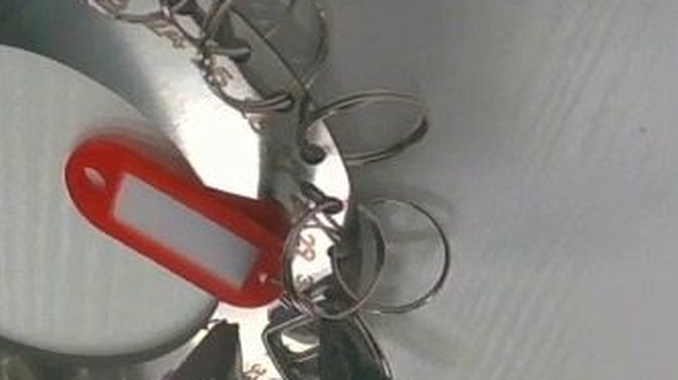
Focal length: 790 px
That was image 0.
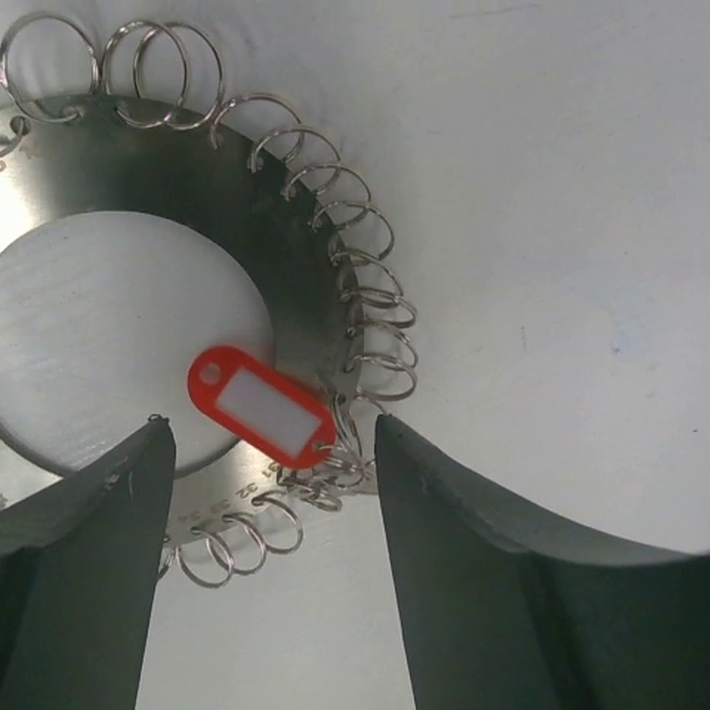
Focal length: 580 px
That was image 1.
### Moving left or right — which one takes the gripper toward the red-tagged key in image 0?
left

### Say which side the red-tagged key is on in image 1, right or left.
left

